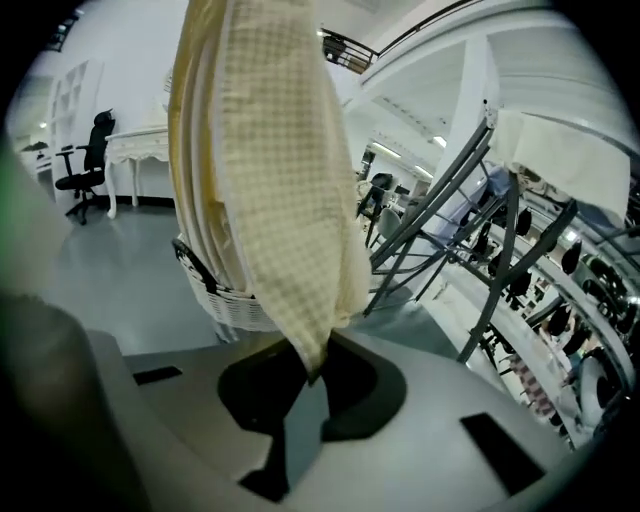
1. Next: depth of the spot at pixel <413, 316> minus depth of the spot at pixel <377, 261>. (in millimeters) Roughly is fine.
roughly 341mm
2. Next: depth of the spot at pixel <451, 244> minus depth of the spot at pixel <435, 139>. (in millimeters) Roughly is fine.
roughly -1688mm
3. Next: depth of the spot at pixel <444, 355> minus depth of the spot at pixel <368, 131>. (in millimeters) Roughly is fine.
roughly -2803mm
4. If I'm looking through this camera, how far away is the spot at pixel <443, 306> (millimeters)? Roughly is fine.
roughly 1255mm
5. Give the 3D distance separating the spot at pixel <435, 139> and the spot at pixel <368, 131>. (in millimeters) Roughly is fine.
roughly 1872mm
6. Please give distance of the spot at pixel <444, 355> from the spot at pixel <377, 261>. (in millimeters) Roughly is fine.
roughly 756mm
